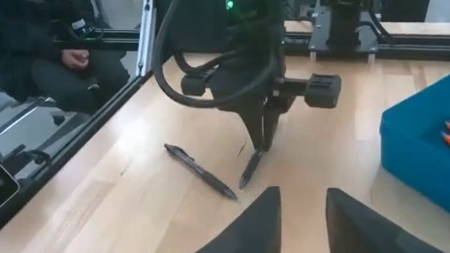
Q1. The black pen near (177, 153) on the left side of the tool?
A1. yes

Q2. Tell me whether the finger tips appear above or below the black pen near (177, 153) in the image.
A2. The finger tips appear below the black pen near (177, 153) in the image.

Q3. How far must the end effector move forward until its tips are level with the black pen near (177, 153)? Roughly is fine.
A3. Looks like 29 centimetres.

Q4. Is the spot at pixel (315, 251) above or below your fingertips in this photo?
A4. In the photo, the spot at pixel (315, 251) is below the fingertips.

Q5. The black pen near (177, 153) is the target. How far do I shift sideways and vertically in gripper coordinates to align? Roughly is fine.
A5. Move the gripper 13 centimetres to the left and 8 centimetres down.

